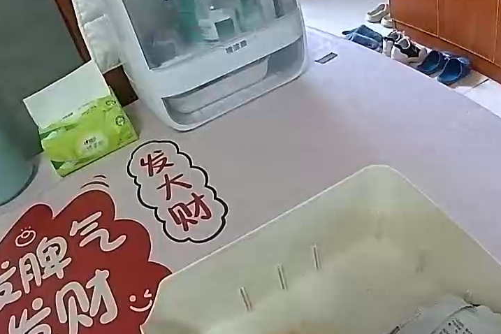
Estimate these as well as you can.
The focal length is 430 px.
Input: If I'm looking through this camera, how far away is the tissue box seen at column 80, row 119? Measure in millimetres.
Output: It's about 587 mm away.
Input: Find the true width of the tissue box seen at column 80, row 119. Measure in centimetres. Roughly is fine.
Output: About 13 cm, judging by the image.
